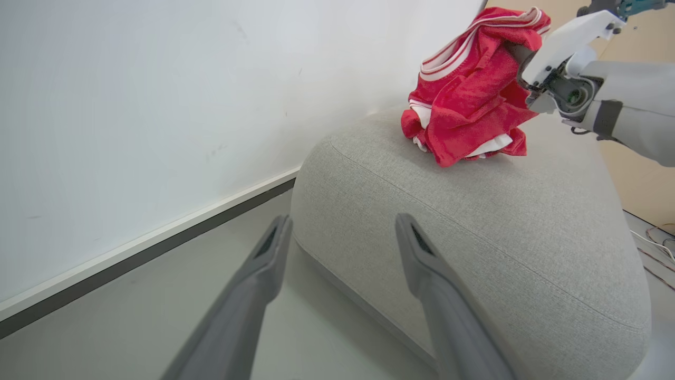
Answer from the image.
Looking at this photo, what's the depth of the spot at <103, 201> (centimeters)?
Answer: roughly 41.1 centimeters
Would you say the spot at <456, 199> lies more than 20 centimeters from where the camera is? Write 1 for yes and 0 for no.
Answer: 1
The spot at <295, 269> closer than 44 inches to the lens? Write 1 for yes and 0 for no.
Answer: 1
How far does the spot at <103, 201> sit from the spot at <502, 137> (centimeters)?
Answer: roughly 64.8 centimeters
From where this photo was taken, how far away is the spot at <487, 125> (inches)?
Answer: roughly 14.8 inches
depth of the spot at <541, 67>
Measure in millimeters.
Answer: roughly 290 millimeters
